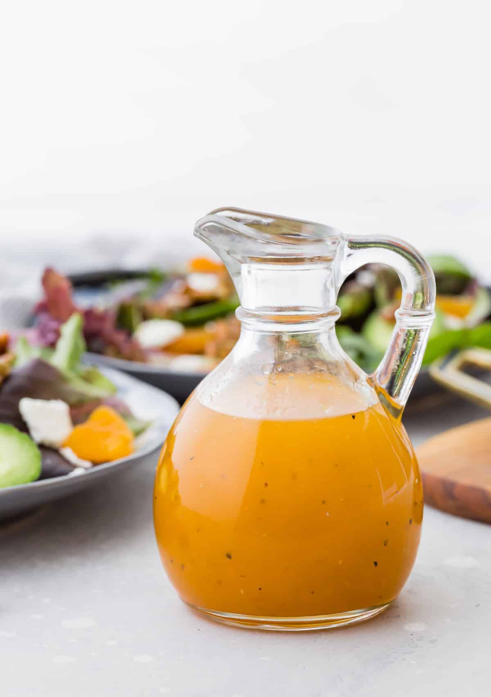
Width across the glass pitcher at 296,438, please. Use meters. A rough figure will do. 0.08 m
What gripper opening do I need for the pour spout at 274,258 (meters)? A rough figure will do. 0.03 m
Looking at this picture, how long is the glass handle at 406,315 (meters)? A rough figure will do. 0.06 m
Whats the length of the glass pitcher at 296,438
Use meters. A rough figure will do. 0.14 m
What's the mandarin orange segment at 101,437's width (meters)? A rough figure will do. 0.02 m
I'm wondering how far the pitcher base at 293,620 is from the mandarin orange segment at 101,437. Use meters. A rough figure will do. 0.15 m
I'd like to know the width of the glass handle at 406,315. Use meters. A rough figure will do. 0.03 m
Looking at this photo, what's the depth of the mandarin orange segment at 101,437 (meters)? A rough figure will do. 0.54 m
